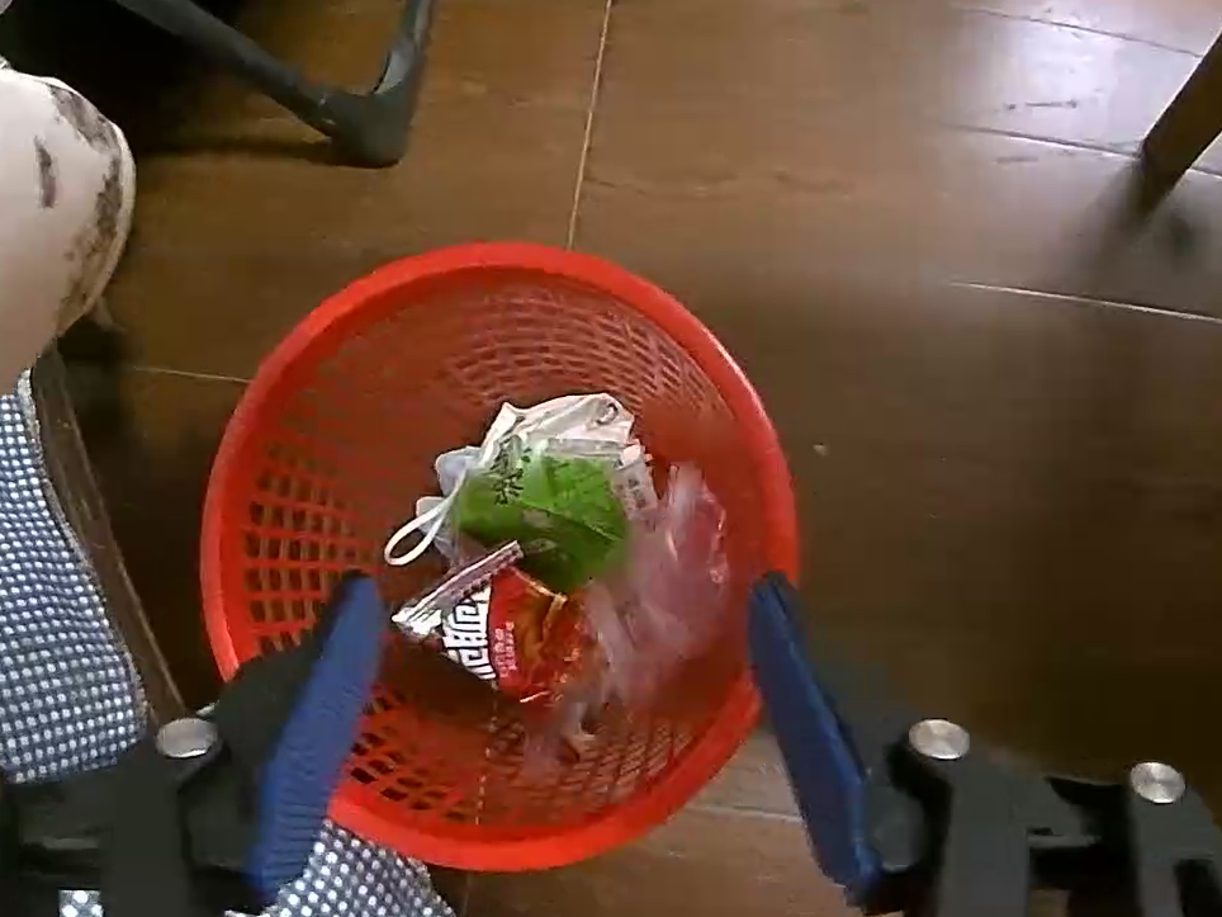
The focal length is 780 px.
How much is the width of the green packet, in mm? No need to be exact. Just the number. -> 45
